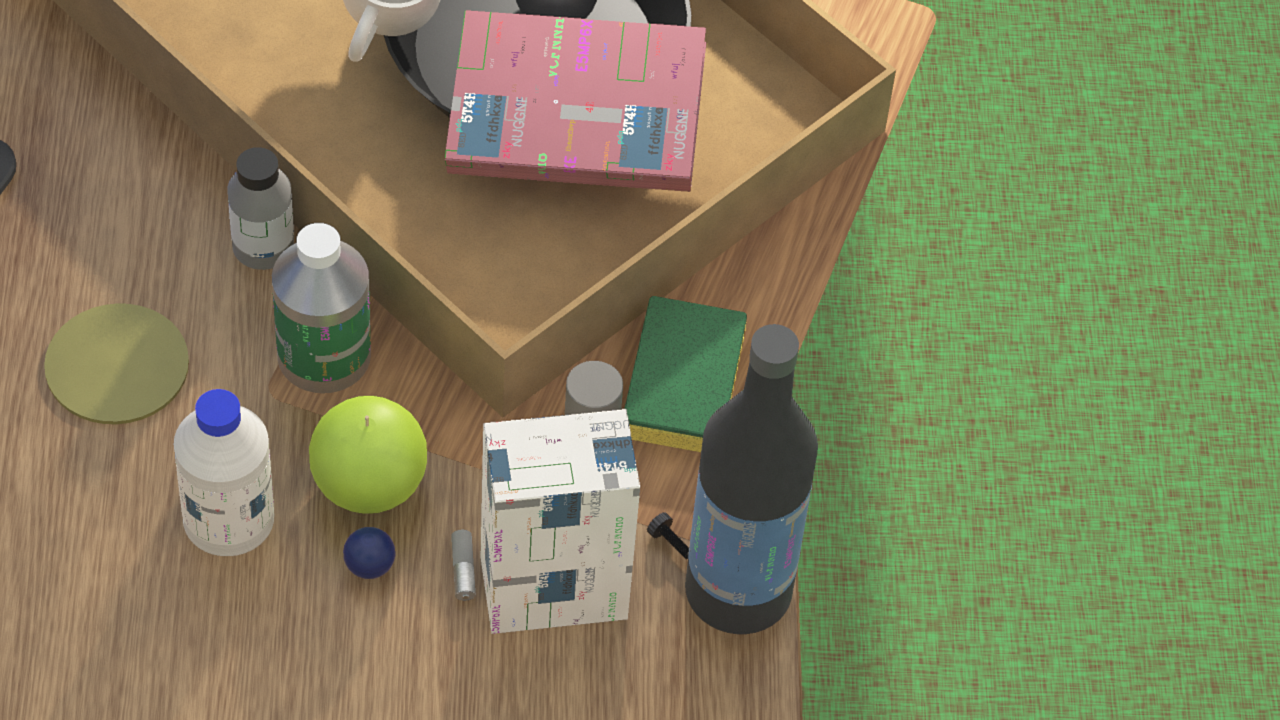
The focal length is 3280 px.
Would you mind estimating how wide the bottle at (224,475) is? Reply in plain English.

My estimate is 6 cm.

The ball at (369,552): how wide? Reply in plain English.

Close to 4 cm.

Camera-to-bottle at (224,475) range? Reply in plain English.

Somewhere near 222 cm.

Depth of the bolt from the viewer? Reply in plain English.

Its depth is about 232 cm.

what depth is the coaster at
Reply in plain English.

It's roughly 238 cm from the lens.

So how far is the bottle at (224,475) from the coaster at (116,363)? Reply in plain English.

It's about 21 cm.

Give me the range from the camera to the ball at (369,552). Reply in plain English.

The ball at (369,552) sits about 227 cm away.

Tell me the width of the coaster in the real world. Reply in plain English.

roughly 10 cm

